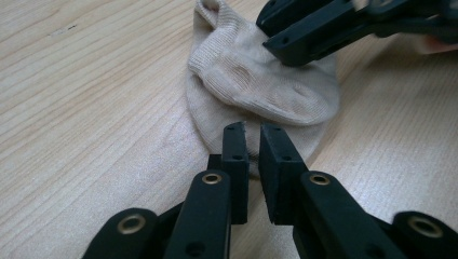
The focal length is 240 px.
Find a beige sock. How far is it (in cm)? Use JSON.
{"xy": [253, 91], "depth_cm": 10.3}
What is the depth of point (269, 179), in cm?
8.0
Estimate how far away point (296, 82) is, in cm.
10.7
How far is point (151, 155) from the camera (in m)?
0.114
